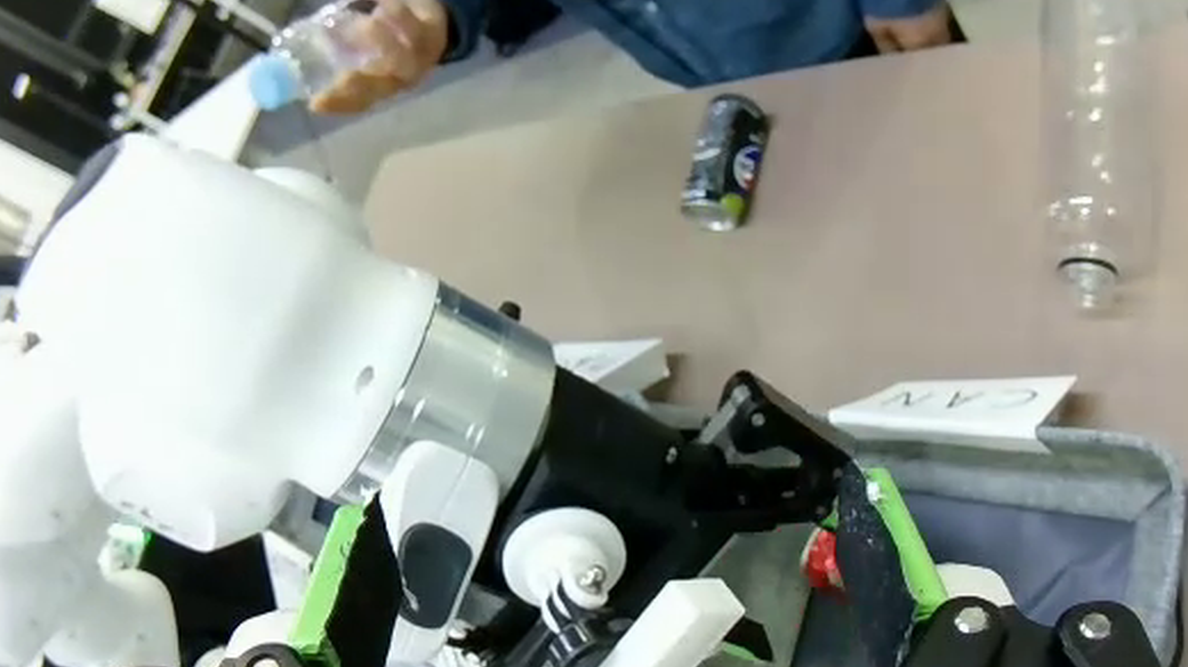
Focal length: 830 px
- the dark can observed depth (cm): 70.6
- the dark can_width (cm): 5.9
